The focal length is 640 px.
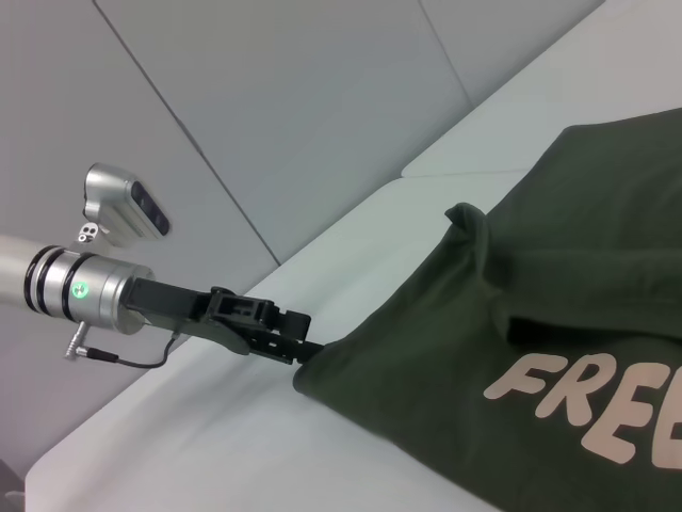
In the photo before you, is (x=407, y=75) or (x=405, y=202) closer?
(x=405, y=202)

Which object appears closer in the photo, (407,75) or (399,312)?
(399,312)

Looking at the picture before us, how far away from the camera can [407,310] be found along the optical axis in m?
0.53

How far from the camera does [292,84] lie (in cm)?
84.4

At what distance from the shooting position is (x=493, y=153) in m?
0.76

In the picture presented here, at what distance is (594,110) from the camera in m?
0.69

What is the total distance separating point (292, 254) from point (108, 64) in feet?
1.05

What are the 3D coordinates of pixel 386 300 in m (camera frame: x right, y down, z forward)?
(0.035, 0.039, 0.587)

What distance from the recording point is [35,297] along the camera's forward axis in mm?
525

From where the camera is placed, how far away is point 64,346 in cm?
75.8

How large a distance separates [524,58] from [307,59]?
364 mm

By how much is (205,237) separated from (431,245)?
1.048 feet

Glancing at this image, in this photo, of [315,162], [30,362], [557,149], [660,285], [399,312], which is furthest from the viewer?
[315,162]

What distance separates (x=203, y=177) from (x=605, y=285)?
1.763ft

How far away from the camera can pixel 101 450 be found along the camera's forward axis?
669 mm

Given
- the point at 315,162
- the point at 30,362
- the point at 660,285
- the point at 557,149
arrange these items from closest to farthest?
the point at 660,285 < the point at 557,149 < the point at 30,362 < the point at 315,162

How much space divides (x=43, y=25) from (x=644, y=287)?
657 millimetres

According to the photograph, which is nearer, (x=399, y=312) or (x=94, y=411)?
(x=399, y=312)

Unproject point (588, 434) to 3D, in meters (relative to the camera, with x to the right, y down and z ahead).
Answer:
(0.117, 0.086, 0.316)

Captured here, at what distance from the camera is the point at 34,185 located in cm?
72.5

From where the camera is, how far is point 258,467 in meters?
0.48

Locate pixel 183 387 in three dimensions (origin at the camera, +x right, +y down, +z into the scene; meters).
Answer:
(-0.174, 0.138, 0.689)

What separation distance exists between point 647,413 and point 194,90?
645mm
